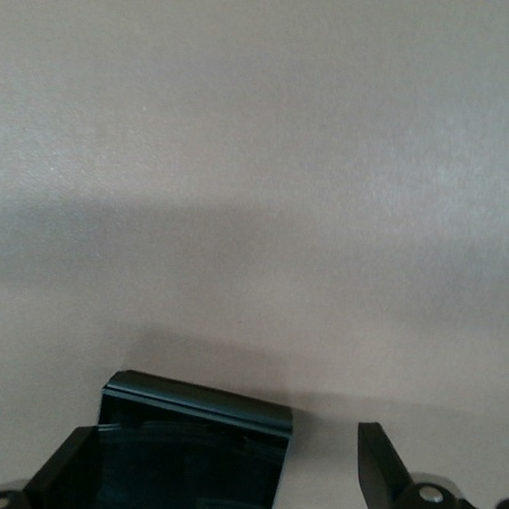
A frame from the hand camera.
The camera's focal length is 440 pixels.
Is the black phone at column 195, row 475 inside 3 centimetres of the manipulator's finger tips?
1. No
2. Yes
2. Yes
